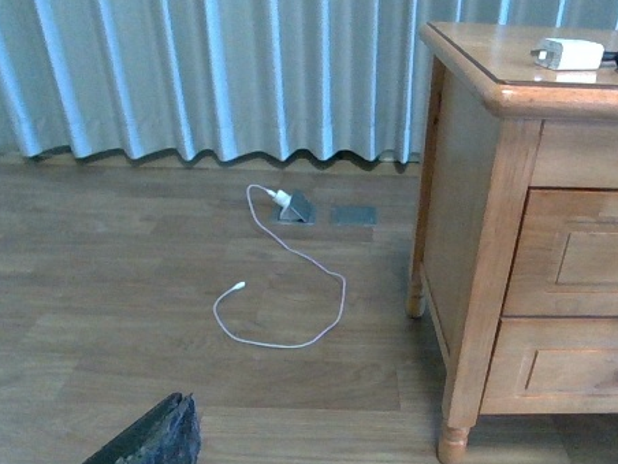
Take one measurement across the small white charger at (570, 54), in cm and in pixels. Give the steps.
Real span ≈ 6.7 cm
Endpoints: (531, 54), (603, 54)
Span in the image = 603 − 531 = 72 px
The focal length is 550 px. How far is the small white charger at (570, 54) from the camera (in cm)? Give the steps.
Distance from the camera = focal length × real span / span in the image = 550 × 6.7 / 72 = 51.2 cm
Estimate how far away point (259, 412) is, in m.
0.847
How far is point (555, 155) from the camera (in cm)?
49.3
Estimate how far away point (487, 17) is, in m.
1.536
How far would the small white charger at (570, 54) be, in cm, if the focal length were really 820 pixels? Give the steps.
Distance from the camera = focal length × real span / span in the image = 820 × 6.7 / 72 = 76.3 cm
